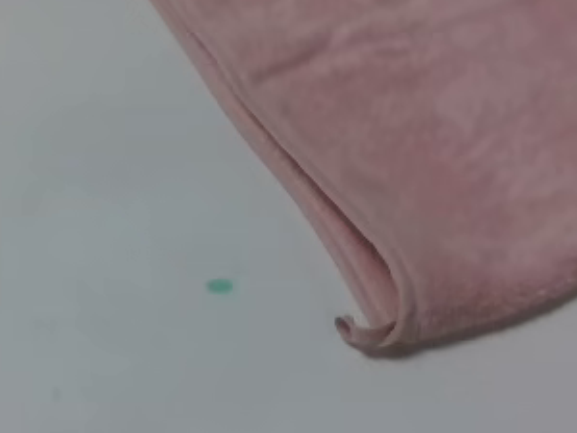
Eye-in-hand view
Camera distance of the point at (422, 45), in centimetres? 48.1 centimetres
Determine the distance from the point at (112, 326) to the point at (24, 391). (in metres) 0.038 metres
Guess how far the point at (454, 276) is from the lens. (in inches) 16.1 inches
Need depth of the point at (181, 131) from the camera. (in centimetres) 44.6 centimetres
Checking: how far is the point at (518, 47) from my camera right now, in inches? 19.2 inches
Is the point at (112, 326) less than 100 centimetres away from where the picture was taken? yes
